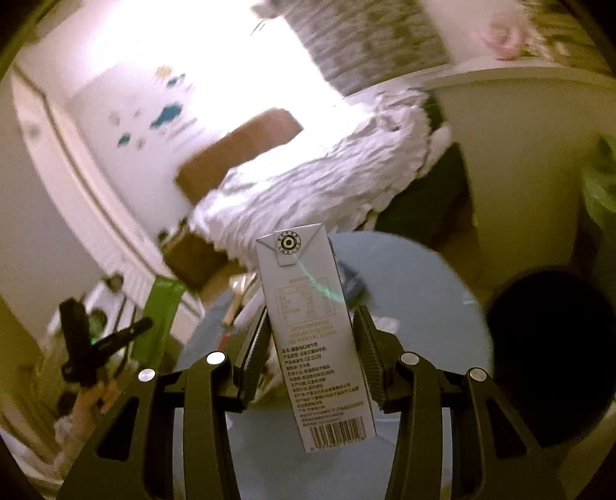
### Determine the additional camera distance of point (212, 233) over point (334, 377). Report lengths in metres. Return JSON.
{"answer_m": 1.70}

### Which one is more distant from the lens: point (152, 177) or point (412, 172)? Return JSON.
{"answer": "point (152, 177)"}

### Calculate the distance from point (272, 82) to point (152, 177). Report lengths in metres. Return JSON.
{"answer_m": 1.74}

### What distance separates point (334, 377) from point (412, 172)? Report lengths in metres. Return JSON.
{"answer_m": 0.89}

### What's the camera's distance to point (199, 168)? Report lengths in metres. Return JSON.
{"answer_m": 2.16}

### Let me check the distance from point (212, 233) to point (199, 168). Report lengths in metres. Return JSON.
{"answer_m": 0.88}

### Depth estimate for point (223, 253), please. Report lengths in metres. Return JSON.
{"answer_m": 2.11}

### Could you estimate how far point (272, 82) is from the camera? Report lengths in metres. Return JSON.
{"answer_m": 2.25}

